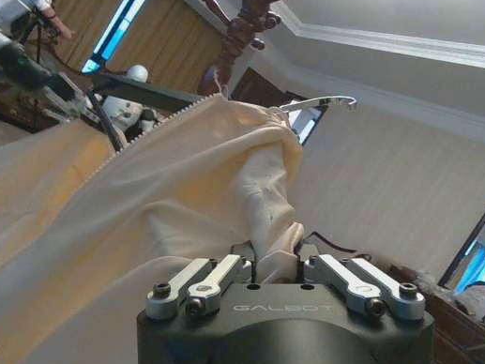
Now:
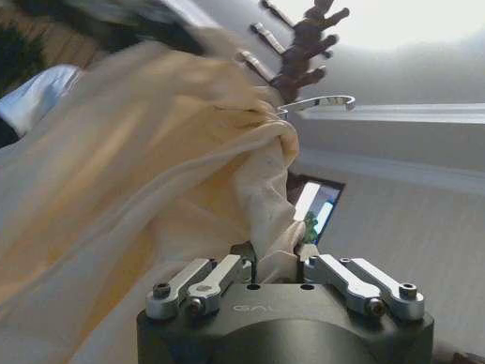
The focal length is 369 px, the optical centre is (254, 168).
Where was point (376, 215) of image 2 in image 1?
[352, 138]
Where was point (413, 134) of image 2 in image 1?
[396, 64]
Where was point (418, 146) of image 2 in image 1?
[401, 76]
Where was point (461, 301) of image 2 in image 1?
[410, 222]
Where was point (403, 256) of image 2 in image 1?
[369, 179]
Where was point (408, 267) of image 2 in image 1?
[372, 189]
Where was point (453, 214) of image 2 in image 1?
[421, 145]
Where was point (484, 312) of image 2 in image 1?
[428, 233]
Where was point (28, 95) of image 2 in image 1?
out of view
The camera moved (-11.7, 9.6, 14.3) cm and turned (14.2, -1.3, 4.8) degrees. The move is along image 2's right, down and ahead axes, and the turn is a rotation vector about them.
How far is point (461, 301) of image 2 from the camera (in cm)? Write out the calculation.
Match in image 1: (410, 222)
Lens distortion: small
With the camera's turn undone = (410, 222) rotated by (-14.2, 1.3, -4.8) degrees = (439, 307)
Parallax in x = 439 − 461 = -22 px
Pixels from centre = 439 − 254 = 185 px
Depth = (focal length × move right − pixels from centre × move ahead) ÷ parallax = (369 × (-11.7) − 185 × 14.3) ÷ (-22) = (-4317.3 − 2645.5) ÷ (-22) = -6962.8 ÷ (-22) = 316.5 cm
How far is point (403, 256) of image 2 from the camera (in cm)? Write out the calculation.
Match in image 1: (369, 179)
Lens distortion: small
With the camera's turn undone = (369, 179) rotated by (-14.2, 1.3, -4.8) degrees = (387, 263)
Parallax in x = 387 − 403 = -16 px
Pixels from centre = 387 − 254 = 133 px
Depth = (focal length × move right − pixels from centre × move ahead) ÷ parallax = (369 × (-11.7) − 133 × 14.3) ÷ (-16) = (-4317.3 − 1901.9) ÷ (-16) = -6219.2 ÷ (-16) = 388.7 cm
